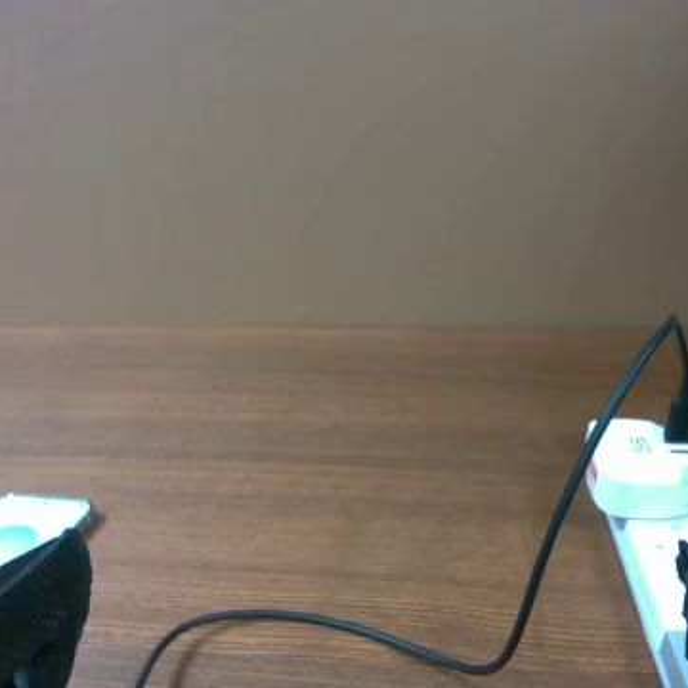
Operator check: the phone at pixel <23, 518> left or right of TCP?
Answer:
left
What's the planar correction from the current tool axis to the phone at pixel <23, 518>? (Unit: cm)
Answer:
left: 22.3 / down: 18.1
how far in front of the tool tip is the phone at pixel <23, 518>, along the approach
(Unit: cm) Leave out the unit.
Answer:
22.1
